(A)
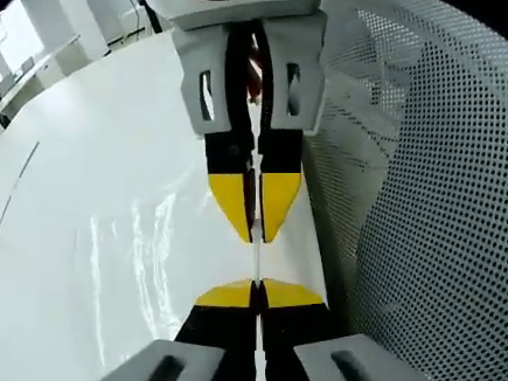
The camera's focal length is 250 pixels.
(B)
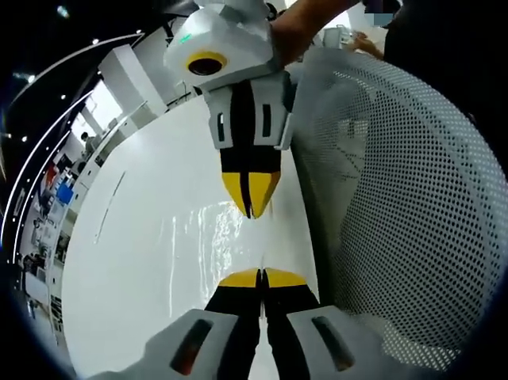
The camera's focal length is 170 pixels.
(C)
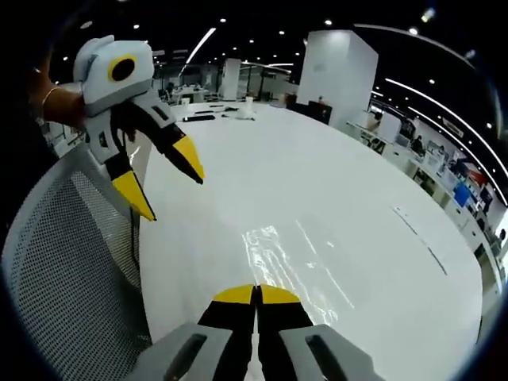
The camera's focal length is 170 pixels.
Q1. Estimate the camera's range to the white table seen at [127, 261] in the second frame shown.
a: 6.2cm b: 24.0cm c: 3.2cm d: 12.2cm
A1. b

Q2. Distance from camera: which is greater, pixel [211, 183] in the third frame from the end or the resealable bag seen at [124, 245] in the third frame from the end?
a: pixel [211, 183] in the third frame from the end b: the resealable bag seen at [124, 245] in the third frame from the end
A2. b

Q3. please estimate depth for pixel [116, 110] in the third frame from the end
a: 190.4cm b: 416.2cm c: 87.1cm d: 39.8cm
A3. d

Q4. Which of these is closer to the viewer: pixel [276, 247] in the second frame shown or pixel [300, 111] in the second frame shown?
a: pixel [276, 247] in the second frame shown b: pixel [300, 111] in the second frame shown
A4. a

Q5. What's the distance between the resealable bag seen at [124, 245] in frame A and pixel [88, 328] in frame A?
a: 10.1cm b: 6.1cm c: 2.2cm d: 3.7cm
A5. a

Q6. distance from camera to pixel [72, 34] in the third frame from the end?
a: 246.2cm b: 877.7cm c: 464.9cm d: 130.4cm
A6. a

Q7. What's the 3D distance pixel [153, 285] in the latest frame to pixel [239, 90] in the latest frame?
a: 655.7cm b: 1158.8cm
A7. a

